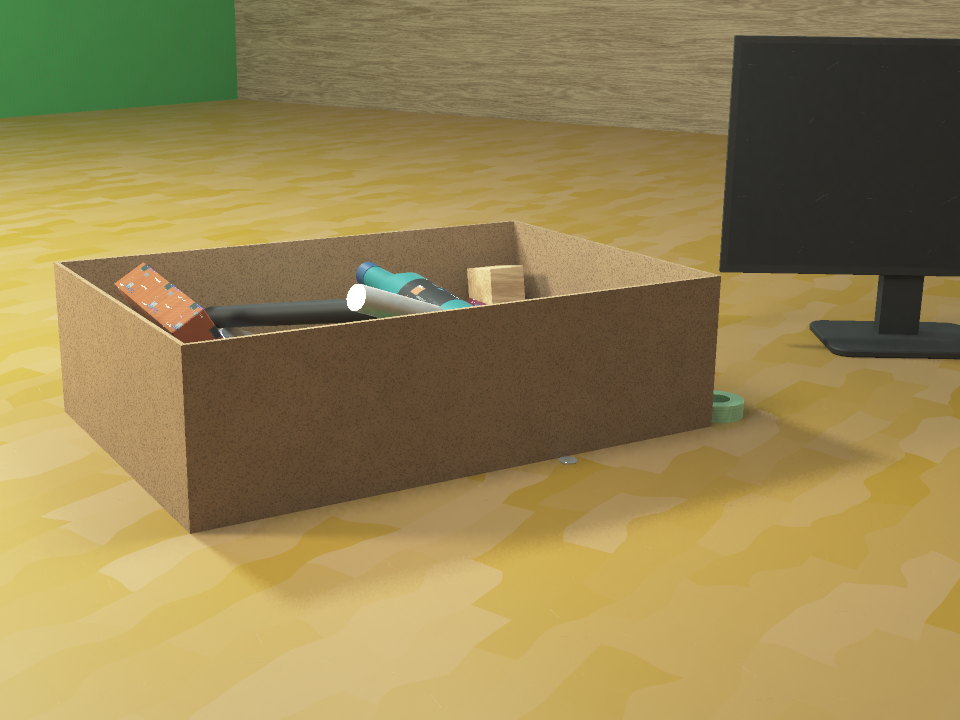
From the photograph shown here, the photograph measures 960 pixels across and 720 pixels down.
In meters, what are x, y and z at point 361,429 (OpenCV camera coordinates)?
(-0.109, 0.064, 1.211)

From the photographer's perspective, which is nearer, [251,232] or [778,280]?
[778,280]

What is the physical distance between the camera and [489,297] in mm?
1643

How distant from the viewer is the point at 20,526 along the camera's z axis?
1.153 m

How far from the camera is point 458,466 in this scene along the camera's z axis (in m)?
1.280

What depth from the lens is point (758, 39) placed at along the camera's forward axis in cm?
171.1

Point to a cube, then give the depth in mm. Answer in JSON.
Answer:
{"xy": [496, 283], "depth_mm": 1641}

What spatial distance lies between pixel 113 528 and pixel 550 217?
1.776 meters

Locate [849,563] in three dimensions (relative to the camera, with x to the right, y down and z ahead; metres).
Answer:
(0.311, 0.171, 1.104)

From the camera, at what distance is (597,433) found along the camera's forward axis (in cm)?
136.5

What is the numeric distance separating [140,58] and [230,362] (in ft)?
14.604

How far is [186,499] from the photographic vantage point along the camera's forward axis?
3.734 ft

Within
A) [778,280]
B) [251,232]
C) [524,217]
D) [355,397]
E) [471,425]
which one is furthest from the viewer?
[524,217]

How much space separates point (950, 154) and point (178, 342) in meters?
1.118

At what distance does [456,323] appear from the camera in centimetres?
123.9

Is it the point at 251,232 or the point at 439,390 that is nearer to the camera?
the point at 439,390

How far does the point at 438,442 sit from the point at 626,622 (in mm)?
329

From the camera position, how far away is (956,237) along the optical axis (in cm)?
177.5
